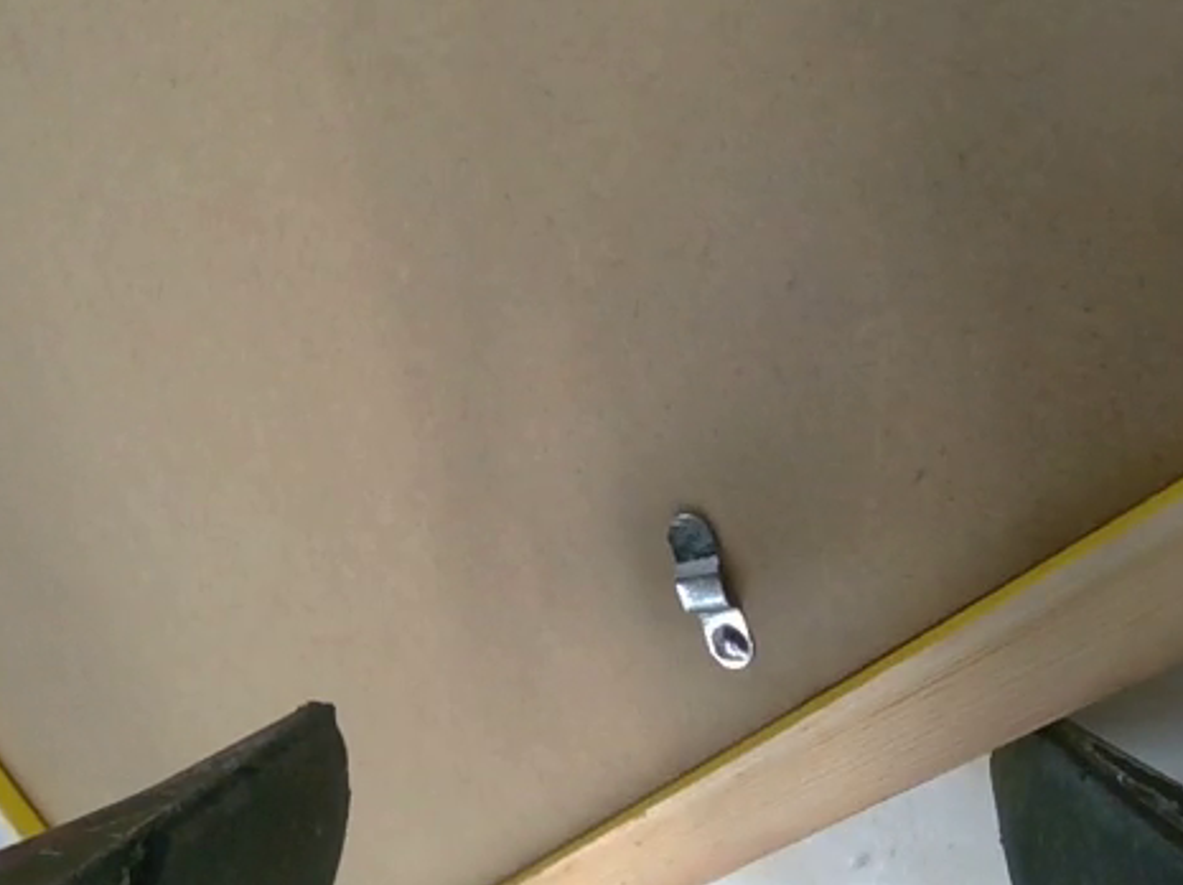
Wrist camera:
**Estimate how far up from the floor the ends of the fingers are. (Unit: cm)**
2.2

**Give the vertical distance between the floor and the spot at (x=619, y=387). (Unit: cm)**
0.0

